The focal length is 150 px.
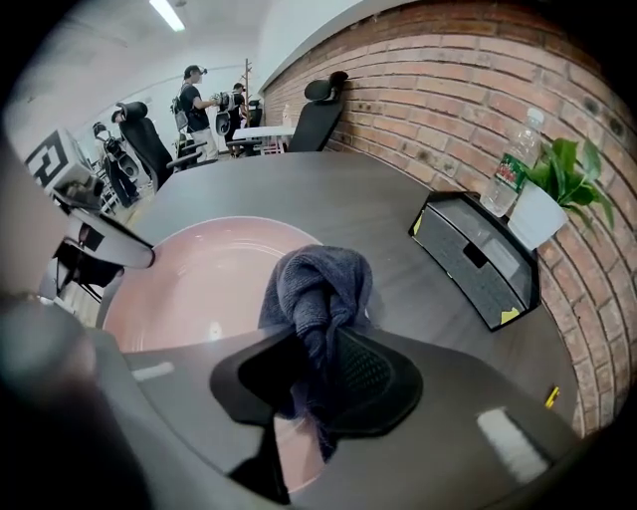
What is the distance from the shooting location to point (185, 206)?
24.2 cm

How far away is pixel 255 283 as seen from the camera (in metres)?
0.144

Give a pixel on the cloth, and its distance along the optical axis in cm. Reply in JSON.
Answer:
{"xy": [316, 299], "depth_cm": 9.3}

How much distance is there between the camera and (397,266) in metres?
0.185

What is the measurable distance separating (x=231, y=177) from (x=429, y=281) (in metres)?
0.470

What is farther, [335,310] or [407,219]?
[407,219]

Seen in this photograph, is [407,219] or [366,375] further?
[407,219]

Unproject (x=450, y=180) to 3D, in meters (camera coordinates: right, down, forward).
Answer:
(0.407, -0.203, 0.350)

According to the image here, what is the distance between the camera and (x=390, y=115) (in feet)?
1.464

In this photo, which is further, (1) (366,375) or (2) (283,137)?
(2) (283,137)

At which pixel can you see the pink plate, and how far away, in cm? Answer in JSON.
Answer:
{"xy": [189, 284], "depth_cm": 13.1}

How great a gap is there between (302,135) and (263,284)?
978 millimetres

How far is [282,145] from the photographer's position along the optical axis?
1154 millimetres

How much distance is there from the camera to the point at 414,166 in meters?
0.449

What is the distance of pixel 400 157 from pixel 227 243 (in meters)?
0.634

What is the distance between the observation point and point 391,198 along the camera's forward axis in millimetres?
320

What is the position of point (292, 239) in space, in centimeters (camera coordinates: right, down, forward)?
(-2.8, -0.8, 16.0)

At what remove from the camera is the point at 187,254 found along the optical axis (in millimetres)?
140

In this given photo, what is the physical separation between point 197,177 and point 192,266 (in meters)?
0.366

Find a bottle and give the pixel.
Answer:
(511, 163)
